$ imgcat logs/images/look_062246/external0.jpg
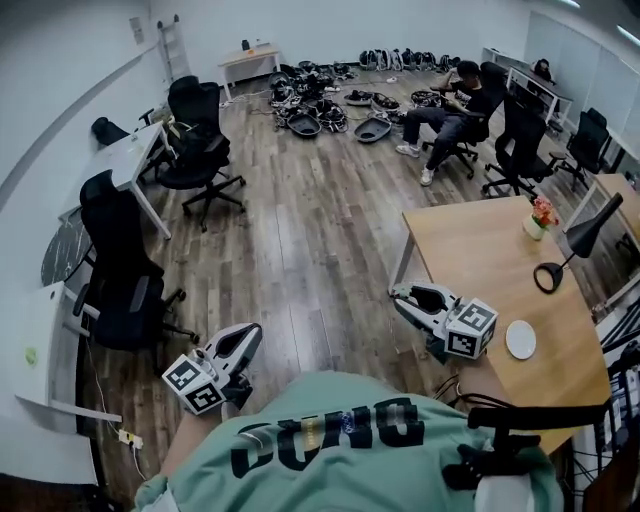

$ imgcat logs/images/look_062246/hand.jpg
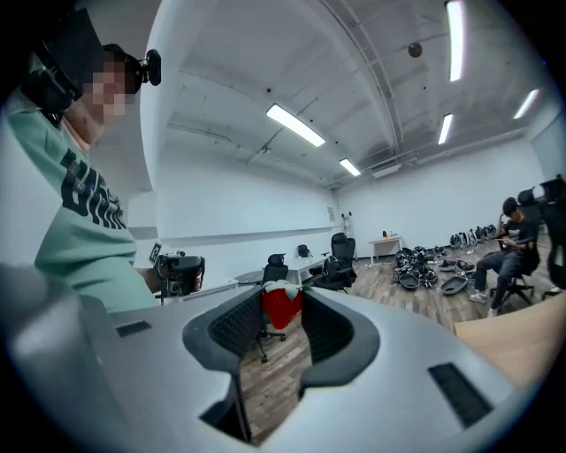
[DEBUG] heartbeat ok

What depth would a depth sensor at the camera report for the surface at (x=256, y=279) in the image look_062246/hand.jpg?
It's 1.93 meters away.
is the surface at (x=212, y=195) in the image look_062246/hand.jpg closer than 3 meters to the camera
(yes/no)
Yes
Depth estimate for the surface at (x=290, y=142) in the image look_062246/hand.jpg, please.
Looks like 2.75 meters.
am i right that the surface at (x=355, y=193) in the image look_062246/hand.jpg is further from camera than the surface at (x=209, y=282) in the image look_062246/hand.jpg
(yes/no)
Yes
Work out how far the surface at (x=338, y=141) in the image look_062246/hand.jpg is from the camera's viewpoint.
The depth is 2.94 meters.
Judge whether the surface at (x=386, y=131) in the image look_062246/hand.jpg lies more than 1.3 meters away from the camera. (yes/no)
Yes
